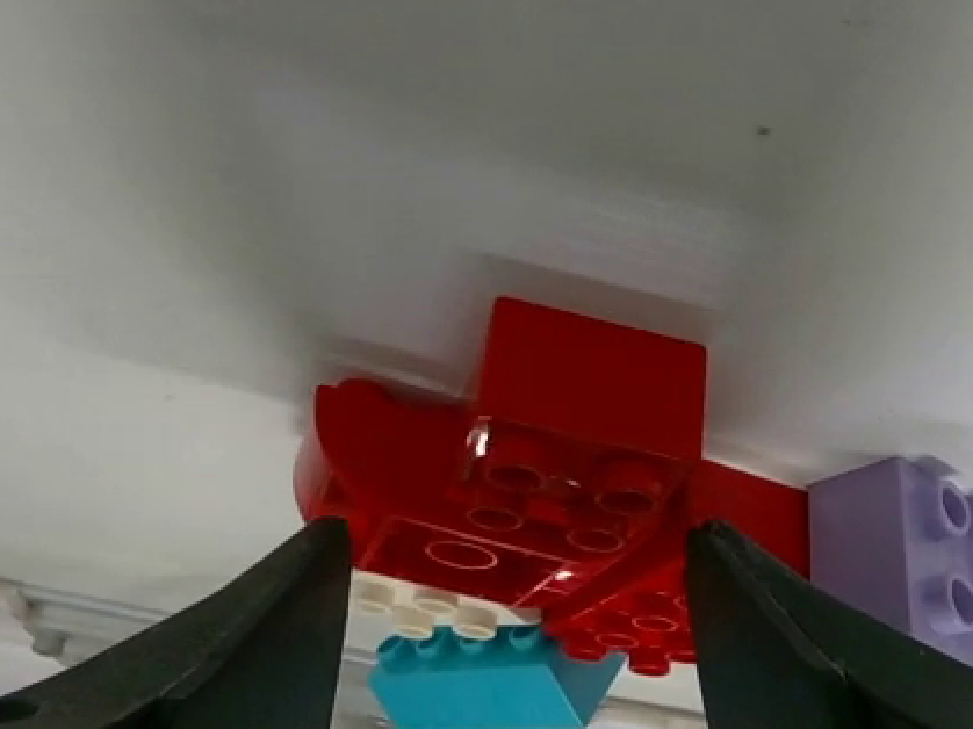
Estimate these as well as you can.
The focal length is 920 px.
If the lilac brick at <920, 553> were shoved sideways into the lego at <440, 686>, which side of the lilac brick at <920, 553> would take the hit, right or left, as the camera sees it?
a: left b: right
a
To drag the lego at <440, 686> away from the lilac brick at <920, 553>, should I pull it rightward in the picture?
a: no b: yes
a
